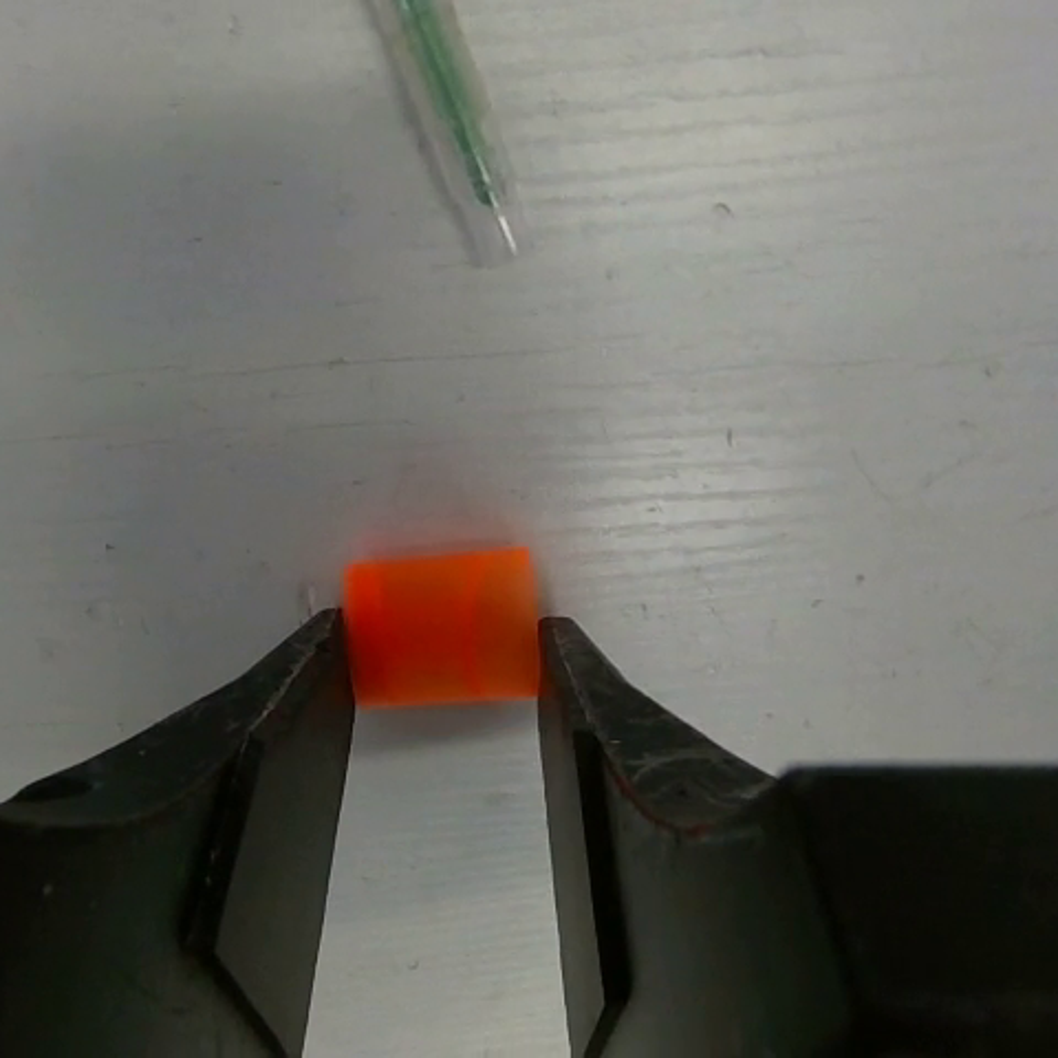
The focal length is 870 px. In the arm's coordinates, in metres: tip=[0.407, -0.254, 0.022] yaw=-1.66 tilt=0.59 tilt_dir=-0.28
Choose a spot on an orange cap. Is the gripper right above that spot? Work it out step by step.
Orange cap: pixel (441, 627)
Going straight down, the gripper lands at: (446, 634)
Error right in the image ≈ -0.002 m
Error up in the image ≈ 0.006 m
Image right, in the arm's axes = (cos(yaw), sin(yaw)) = (cos(-1.66), sin(-1.66)) = (-0.089, -0.996)
Image up, in the arm's axes = (-sin(yaw), cos(yaw)) = (0.996, -0.089)
Move = error right × image right + error up × image up = -0.002 × (-0.089, -0.996) + 0.006 × (0.996, -0.089) = (0.006, 0.001) m
Target = tip + move = (0.407, -0.254) + (0.006, 0.001) = (0.413, -0.253) m
Length of the move = √(0.006² + 0.001²) = 0.006 m
Lined up (within 0.02 m)? 0.006 < 0.02, so yes
